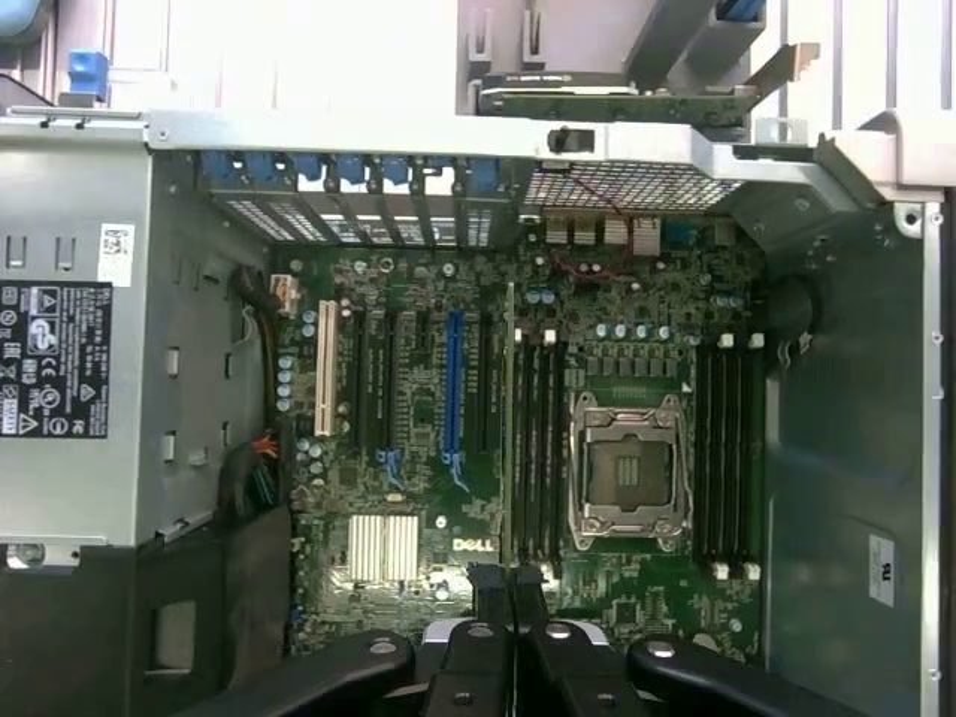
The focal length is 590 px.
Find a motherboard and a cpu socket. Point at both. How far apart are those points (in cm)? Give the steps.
Motherboard: pixel (542, 402), depth ~ 38.4 cm
Cpu socket: pixel (629, 451), depth ~ 38.3 cm
Difference across the image ~ 6.5 cm
Depth difference = 38.4 - 38.3 = 0.1 cm
Straight-line distance = sqrt(difference across the image**2 + depth difference**2) = sqrt(6.5**2 + 0.1**2) = 6.5 cm
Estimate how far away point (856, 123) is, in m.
0.42
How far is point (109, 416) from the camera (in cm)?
23.8
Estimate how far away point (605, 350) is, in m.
0.39
